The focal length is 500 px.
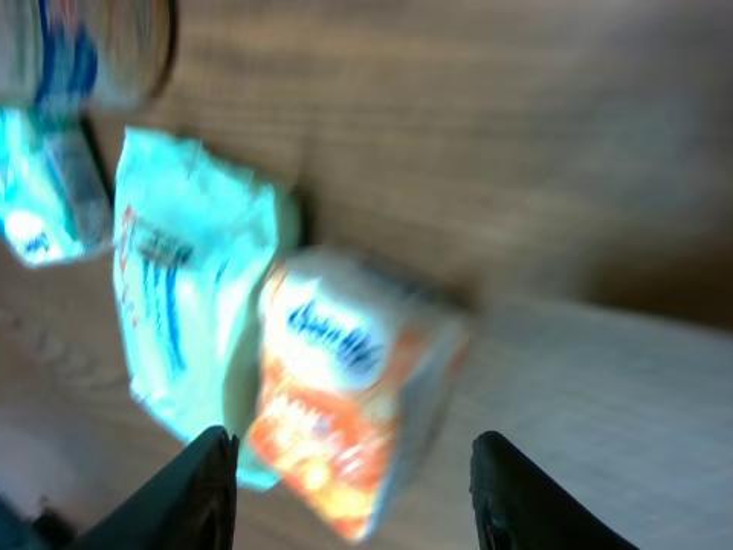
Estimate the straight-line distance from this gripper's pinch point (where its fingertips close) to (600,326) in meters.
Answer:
0.062

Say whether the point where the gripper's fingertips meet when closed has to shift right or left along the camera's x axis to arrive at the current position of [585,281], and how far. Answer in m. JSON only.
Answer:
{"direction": "right", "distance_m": 0.050}

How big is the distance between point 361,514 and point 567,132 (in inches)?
4.36

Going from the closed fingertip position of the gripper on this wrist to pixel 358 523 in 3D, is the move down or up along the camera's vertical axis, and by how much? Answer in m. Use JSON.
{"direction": "down", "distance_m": 0.035}

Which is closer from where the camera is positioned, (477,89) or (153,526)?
(153,526)

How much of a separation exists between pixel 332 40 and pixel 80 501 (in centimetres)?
40.0

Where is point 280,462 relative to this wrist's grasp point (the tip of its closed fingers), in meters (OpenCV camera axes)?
(-0.026, 0.022, 0.055)

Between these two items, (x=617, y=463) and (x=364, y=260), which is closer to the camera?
(x=617, y=463)

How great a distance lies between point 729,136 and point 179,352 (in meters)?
0.155

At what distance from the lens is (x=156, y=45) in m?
0.157

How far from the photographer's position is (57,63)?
0.137 meters

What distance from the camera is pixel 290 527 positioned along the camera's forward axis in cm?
21.5

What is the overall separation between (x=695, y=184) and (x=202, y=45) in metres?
0.144

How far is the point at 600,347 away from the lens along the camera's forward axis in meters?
0.115

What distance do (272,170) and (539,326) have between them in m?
0.093

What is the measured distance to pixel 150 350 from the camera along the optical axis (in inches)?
6.77

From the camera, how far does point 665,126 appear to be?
95mm

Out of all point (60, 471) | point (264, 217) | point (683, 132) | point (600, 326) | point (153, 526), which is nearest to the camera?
point (153, 526)

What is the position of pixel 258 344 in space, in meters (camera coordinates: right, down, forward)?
(-0.033, 0.021, 0.153)

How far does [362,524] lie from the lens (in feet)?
0.453

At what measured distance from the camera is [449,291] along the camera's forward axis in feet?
0.440

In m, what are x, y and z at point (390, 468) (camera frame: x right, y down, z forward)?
(0.006, 0.050, 0.128)

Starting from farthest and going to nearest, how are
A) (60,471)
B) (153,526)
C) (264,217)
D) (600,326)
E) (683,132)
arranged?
(60,471)
(264,217)
(600,326)
(683,132)
(153,526)

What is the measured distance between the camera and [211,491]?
0.080 metres

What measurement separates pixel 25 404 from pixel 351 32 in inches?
15.69

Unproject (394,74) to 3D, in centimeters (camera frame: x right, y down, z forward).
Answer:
(0.7, -5.1, 12.4)
